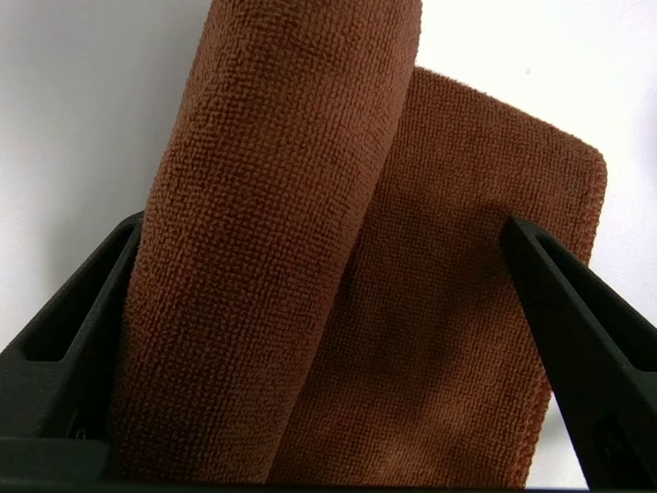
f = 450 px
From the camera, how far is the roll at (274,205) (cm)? roughly 8.0 cm
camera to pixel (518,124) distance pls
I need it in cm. roughly 12.5 cm
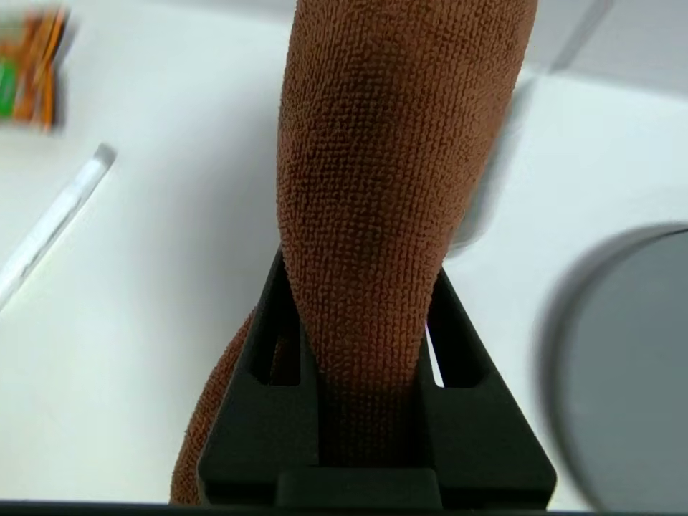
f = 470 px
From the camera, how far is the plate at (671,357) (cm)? roughly 33.1 cm
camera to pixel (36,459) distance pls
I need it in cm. roughly 29.6 cm
